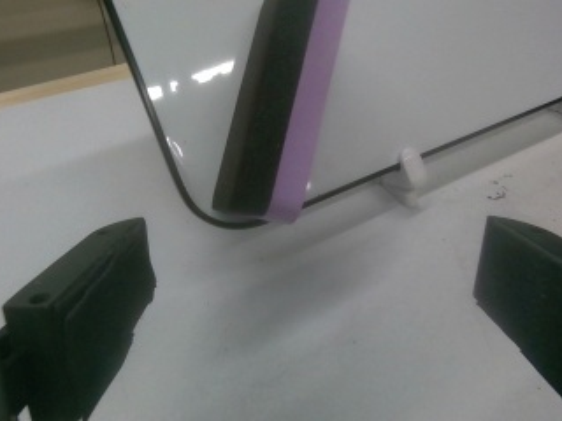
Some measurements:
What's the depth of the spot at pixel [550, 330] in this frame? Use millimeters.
About 74 millimeters from the camera.
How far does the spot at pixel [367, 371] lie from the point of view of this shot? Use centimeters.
About 16.2 centimeters from the camera.
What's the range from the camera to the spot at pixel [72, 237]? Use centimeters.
About 22.7 centimeters from the camera.
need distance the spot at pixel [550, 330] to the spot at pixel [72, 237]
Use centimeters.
Around 23.4 centimeters, point to point.
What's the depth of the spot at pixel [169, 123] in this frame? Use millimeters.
The depth is 179 millimeters.
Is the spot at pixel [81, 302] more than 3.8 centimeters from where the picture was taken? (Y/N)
Y
